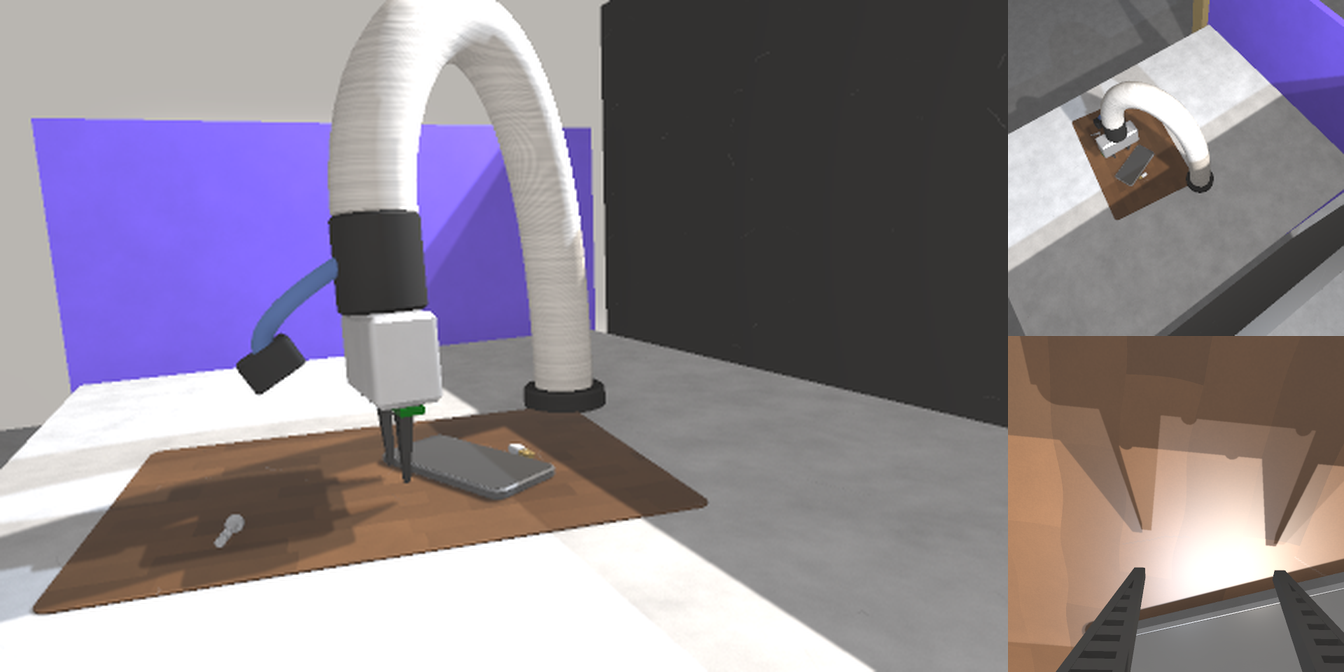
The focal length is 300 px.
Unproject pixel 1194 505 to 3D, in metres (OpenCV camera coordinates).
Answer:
(0.007, 0.001, 0.111)

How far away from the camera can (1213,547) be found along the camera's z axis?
0.392 feet

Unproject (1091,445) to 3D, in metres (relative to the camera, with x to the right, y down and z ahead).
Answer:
(-0.029, -0.020, 0.103)

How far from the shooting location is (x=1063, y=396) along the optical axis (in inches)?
3.76

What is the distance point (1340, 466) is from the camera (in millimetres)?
98

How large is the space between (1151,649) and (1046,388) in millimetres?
120

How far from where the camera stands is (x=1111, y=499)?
113mm

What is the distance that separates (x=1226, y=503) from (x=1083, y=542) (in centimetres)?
6.2

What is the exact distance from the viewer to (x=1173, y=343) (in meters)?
0.085

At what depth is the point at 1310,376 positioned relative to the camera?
3.36 inches

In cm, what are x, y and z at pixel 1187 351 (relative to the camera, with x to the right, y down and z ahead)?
(0.3, -4.4, 8.6)

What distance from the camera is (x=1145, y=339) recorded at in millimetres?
85

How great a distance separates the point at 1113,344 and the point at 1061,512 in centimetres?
6.5

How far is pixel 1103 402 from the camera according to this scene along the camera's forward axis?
0.095 m

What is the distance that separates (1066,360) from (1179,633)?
0.117 meters

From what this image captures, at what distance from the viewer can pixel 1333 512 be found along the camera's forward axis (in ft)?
0.348

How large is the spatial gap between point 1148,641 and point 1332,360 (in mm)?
133
